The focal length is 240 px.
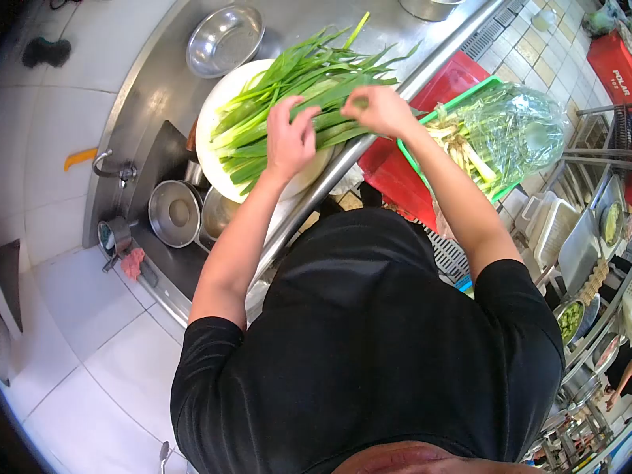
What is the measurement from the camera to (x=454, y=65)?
63.9 cm

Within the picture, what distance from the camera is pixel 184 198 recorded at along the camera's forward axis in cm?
90.3

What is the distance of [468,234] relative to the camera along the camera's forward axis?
32.8cm

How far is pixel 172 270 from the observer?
0.969 m

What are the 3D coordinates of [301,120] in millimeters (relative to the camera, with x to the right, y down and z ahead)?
(-28, -195, 377)

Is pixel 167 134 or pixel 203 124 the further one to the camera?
pixel 167 134

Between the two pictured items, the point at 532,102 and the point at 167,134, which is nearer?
the point at 532,102

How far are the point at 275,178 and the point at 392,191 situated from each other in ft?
1.791

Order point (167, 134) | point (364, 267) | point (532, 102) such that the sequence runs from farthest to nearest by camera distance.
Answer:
1. point (167, 134)
2. point (532, 102)
3. point (364, 267)

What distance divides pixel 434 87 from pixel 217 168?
0.774 metres

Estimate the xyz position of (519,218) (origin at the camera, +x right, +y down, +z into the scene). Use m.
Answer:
(1.158, -0.089, 1.034)

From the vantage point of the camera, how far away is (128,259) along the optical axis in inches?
31.54

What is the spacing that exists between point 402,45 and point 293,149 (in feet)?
1.443

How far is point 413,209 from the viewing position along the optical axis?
2.790 ft

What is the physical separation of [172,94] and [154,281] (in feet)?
2.321

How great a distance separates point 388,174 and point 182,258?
0.918 m

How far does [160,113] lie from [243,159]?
0.456 metres

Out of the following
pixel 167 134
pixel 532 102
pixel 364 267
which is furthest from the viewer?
pixel 167 134

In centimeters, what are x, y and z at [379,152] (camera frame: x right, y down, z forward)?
(22.0, -30.0, 80.4)

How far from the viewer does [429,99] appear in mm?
700

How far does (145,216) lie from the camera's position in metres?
0.936

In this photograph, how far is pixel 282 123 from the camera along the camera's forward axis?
1.228 ft
